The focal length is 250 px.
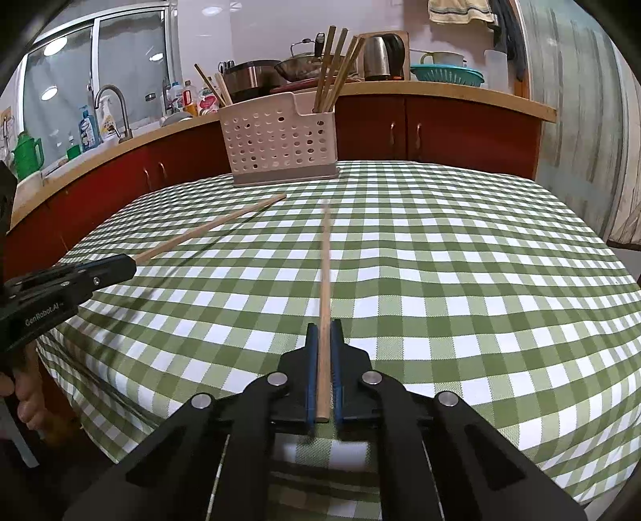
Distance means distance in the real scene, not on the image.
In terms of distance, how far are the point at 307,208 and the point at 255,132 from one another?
17.4 centimetres

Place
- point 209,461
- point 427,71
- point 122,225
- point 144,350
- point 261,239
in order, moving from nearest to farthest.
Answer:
point 209,461
point 144,350
point 261,239
point 122,225
point 427,71

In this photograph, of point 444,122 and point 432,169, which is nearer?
point 432,169

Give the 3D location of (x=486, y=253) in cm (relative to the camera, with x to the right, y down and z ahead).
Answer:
(13.8, -1.4, 17.5)

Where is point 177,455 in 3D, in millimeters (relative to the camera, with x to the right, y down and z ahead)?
(-39, 49, 42)

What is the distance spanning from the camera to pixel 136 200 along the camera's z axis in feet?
1.73

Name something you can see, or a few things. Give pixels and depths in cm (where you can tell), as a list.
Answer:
- teal colander [447, 74]
- holder [281, 140]: 33.3 cm
- faucet [125, 119]

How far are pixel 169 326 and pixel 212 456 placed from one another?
0.391 ft

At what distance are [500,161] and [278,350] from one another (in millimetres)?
666

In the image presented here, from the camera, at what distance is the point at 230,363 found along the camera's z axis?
121mm

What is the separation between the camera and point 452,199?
26.9 cm

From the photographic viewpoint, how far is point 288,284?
169mm

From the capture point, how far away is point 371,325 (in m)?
0.13

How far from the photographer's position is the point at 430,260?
17.5cm

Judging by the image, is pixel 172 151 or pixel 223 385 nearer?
pixel 223 385

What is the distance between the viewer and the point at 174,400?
0.326 ft

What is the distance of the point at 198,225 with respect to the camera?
0.28m

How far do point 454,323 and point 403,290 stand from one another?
0.130 ft
